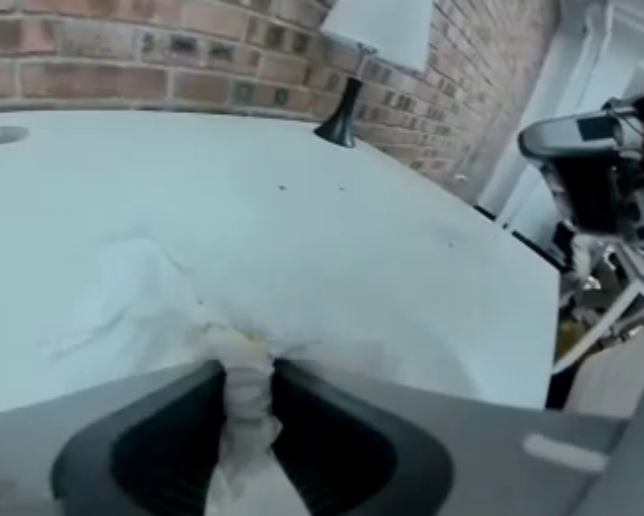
Determine whether the tabletop at column 89, row 180 is positioned at a distance of less than 19 in from the camera.
yes
Distance of the spot at pixel column 382, row 14 from the lens?
16.6 in
Check whether the spot at pixel column 174, row 38 lies at a greater depth than the spot at pixel column 407, row 348.
yes
